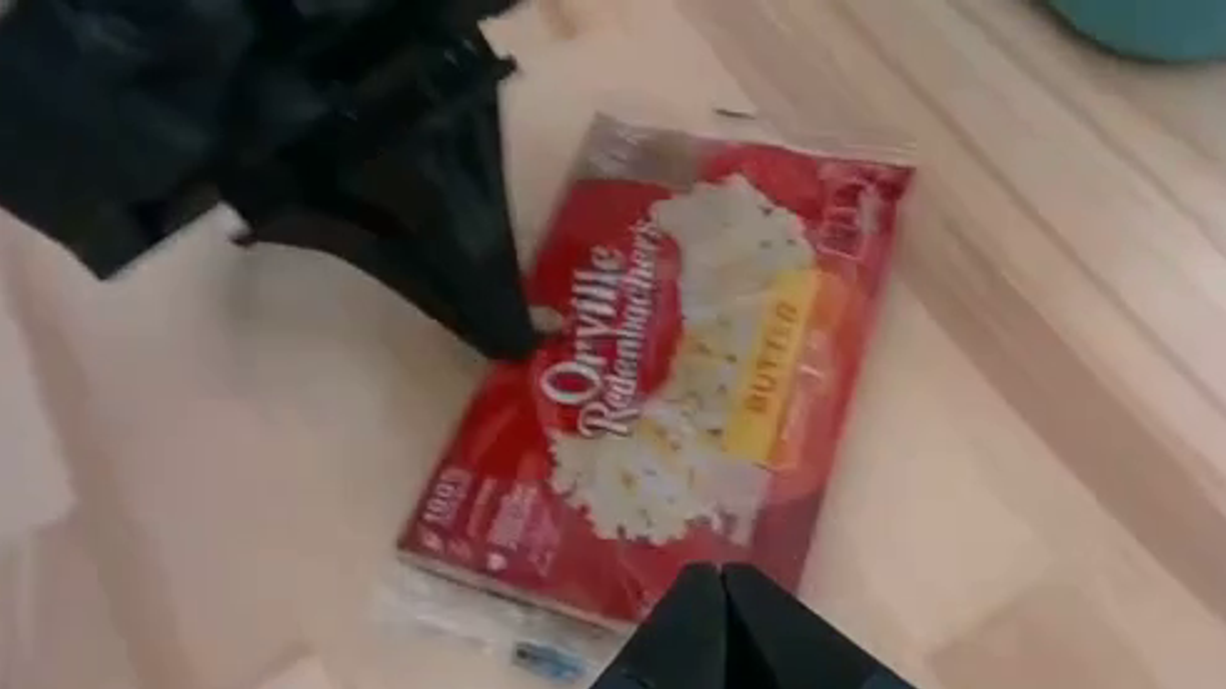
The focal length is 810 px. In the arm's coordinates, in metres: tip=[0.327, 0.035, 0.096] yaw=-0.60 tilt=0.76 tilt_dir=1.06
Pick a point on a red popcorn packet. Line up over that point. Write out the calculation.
Red popcorn packet: at (637, 463)
Spot straight below the gripper: (728, 685)
Error right in the image ≈ -0.024 m
Error up in the image ≈ 0.061 m
Image right, in the arm's axes = (cos(yaw), sin(yaw)) = (cos(-0.60), sin(-0.60)) = (0.825, -0.565)
Image up, in the arm's axes = (-sin(yaw), cos(yaw)) = (0.565, 0.825)
Move = error right × image right + error up × image up = -0.024 × (0.825, -0.565) + 0.061 × (0.565, 0.825) = (0.015, 0.064) m
New position = tip + move = (0.327, 0.035) + (0.015, 0.064) = (0.342, 0.099) m
Length of the move = √(0.015² + 0.064²) = 0.066 m
Lined up before the move (within 0.02 m)? 0.066 ≥ 0.02, so no
